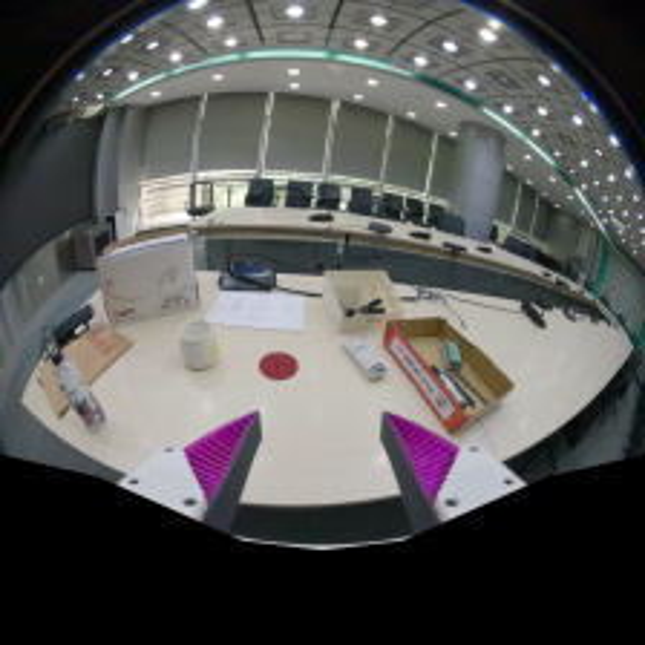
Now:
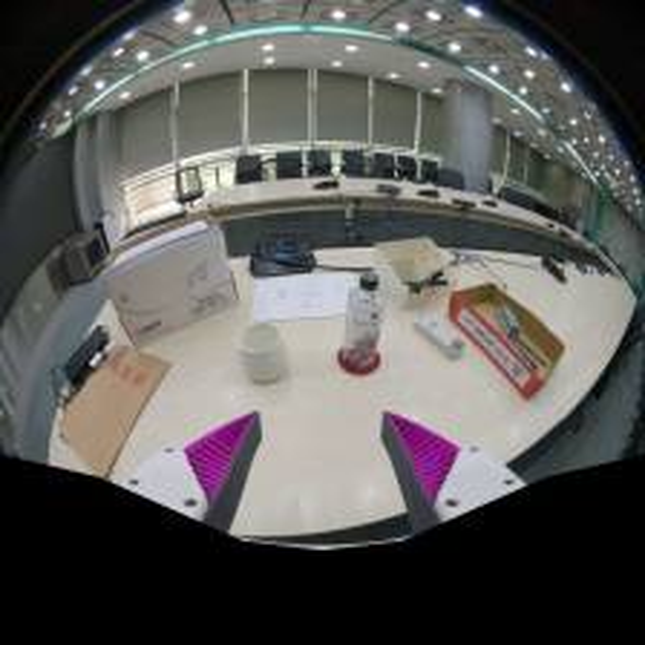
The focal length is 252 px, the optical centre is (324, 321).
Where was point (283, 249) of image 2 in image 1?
[253, 269]
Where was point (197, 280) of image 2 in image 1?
[166, 280]
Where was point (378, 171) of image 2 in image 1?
[382, 211]
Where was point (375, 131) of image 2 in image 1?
[388, 170]
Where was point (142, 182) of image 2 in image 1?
[159, 186]
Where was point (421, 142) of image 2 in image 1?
[432, 186]
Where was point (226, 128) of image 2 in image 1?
[245, 148]
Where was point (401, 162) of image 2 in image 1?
[410, 205]
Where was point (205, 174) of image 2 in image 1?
[219, 190]
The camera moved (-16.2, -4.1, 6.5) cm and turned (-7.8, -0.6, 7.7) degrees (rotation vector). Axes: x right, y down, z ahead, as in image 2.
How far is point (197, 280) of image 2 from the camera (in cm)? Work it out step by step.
In image 1: (166, 280)
Lens distortion: too large to triangulate
Depth: about 53.7 cm
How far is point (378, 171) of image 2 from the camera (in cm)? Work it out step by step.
In image 1: (382, 211)
Lens distortion: too large to triangulate
Depth: about 484.9 cm
